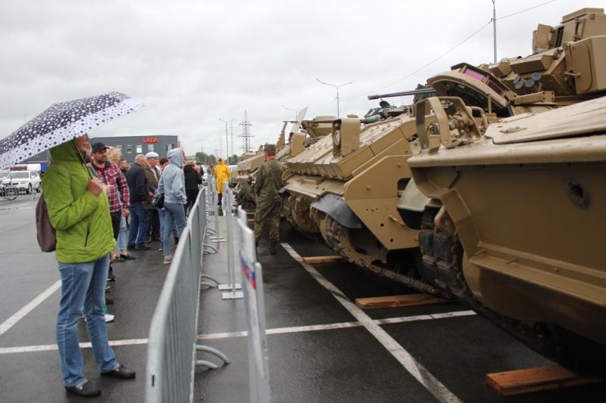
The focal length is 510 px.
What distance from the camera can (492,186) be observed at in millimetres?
2961

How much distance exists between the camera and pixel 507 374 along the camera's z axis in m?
3.83

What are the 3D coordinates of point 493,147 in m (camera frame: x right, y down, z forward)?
(1.08, -0.30, 2.90)

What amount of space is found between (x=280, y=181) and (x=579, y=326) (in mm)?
6253

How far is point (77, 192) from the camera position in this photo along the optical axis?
3.50m

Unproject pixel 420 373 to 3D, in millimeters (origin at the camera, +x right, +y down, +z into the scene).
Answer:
(919, 1356, 4016)

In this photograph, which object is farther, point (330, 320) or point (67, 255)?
point (330, 320)

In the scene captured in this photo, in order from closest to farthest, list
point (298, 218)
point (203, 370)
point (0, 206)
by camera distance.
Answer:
1. point (203, 370)
2. point (298, 218)
3. point (0, 206)

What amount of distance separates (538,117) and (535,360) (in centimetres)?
227

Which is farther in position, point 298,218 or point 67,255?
point 298,218

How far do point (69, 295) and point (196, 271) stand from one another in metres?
1.68

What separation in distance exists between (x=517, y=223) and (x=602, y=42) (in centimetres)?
408

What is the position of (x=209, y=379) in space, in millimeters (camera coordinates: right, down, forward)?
(-729, 1392, 3984)

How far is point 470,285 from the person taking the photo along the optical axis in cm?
337

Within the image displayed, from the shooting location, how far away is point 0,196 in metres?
29.3

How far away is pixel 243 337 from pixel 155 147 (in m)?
51.1

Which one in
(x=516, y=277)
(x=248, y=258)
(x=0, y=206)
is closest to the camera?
(x=248, y=258)

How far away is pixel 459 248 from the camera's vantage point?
3588 millimetres

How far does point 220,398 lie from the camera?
12.1ft

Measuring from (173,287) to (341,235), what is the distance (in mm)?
3621

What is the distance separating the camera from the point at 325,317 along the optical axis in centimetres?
542

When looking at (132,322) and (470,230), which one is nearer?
(470,230)

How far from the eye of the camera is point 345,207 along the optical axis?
5.68 meters
